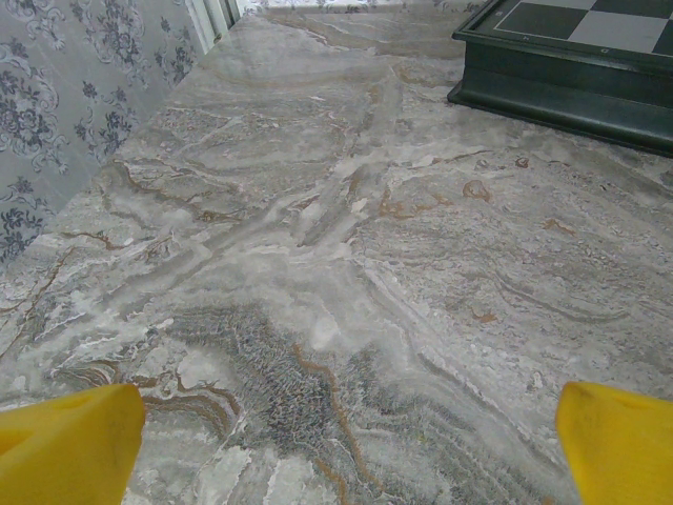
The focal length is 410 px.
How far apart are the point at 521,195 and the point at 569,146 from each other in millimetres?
49

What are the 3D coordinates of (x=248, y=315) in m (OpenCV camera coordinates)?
(-0.041, 0.027, 0.182)

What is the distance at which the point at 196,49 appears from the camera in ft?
1.42

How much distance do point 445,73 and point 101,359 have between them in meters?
0.27

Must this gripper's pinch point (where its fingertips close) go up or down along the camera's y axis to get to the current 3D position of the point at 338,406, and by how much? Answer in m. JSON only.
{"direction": "down", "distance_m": 0.022}

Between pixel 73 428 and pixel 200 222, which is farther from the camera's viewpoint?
pixel 200 222

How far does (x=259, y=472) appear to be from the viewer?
141 mm

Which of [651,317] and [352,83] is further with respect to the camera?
[352,83]

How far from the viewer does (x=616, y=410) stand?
74 mm

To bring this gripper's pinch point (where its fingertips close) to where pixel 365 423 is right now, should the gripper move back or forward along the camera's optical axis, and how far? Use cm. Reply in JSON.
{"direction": "forward", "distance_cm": 5.4}

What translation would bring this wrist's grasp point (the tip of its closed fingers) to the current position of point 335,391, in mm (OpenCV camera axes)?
(-3, 17, 63)

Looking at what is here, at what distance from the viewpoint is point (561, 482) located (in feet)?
0.42

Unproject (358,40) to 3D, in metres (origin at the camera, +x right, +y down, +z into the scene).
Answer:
(0.014, -0.177, 0.341)

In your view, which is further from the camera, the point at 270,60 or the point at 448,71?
the point at 270,60

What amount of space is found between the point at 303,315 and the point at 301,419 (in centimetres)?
4.4

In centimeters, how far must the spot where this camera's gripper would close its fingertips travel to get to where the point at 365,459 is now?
5.9

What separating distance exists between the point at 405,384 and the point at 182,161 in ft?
0.65

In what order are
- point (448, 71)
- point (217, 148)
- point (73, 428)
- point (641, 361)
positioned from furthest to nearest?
point (448, 71), point (217, 148), point (641, 361), point (73, 428)

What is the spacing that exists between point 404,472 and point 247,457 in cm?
5.5

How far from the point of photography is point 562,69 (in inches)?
8.63

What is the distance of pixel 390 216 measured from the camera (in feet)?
0.69

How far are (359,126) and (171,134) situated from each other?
0.13 m

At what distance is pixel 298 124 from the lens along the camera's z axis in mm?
273

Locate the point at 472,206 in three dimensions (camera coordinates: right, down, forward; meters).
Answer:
(0.066, -0.023, 0.207)

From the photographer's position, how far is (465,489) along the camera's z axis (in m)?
0.13

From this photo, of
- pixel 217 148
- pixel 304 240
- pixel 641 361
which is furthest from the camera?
pixel 217 148

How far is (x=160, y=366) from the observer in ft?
0.56
